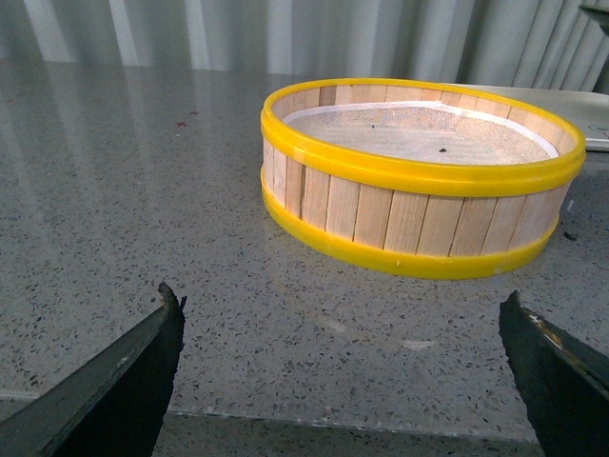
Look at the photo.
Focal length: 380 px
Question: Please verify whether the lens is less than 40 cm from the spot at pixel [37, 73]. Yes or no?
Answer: No

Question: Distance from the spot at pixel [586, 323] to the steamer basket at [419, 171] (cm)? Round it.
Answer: Estimated: 12 cm.

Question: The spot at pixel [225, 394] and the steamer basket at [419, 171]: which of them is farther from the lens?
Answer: The farther one is the steamer basket at [419, 171].

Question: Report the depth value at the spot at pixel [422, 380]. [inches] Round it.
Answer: Somewhere near 6 in.

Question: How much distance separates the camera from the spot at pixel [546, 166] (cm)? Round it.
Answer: Roughly 20 cm from the viewpoint.

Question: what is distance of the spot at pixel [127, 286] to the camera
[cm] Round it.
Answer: Close to 20 cm.

